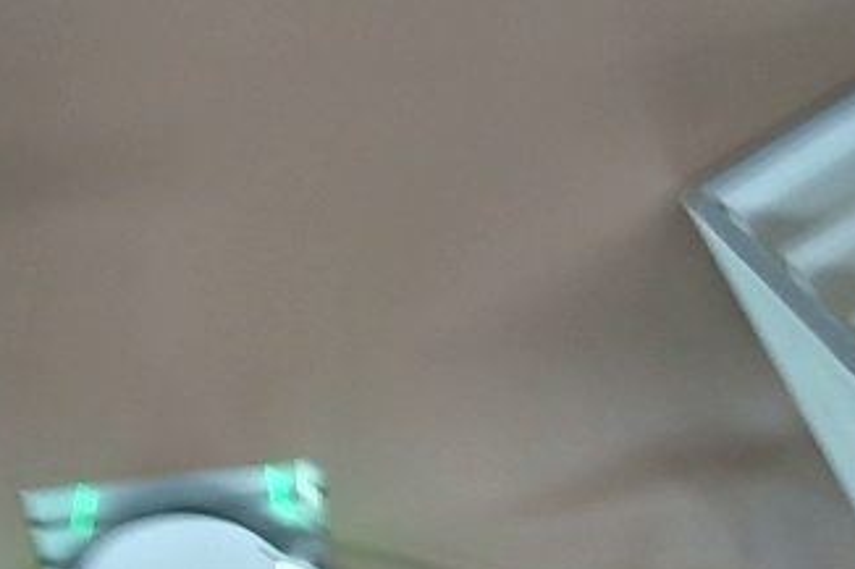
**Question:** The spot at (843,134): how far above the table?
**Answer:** 2cm

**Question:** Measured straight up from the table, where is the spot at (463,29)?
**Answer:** 0cm

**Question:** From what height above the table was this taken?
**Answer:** 51cm

